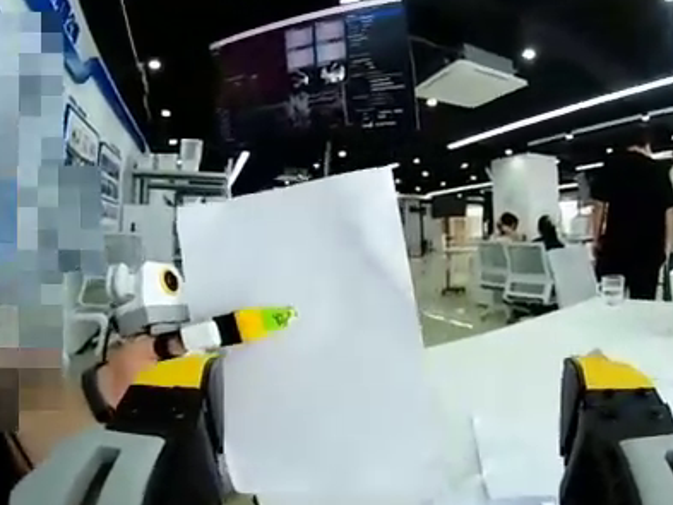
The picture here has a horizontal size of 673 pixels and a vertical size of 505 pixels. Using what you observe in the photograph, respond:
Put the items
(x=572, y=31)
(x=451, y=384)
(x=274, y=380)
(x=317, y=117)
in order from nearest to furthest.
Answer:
(x=274, y=380), (x=451, y=384), (x=317, y=117), (x=572, y=31)

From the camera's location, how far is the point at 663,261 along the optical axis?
5.387 feet

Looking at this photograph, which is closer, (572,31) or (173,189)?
(572,31)

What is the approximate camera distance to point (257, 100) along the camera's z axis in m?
0.905

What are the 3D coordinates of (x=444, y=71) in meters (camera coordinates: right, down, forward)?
(0.948, -1.631, 2.850)

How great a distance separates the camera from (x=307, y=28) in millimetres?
799

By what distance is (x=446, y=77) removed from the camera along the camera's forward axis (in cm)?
297.4

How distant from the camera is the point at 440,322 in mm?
3987

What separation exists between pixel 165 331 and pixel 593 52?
4037 mm

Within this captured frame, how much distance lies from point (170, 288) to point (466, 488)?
348 millimetres

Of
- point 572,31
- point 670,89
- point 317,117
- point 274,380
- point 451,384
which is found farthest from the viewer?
point 670,89

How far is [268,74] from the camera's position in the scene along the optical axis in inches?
34.39

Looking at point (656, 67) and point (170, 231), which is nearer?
point (656, 67)

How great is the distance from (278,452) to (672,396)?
518 mm

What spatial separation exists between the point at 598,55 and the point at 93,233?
5179 millimetres

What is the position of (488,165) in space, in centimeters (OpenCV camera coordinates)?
(248.5, -140.1, 540.3)

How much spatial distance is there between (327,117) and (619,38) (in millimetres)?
3388

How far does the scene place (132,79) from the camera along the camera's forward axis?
3.389 m

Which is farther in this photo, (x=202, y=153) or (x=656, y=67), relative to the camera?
(x=202, y=153)

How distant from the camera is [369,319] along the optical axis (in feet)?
0.978

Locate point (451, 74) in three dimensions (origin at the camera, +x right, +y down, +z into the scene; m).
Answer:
(1.035, -1.636, 2.911)

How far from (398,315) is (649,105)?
18.511 feet

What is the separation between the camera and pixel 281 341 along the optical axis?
0.995 ft
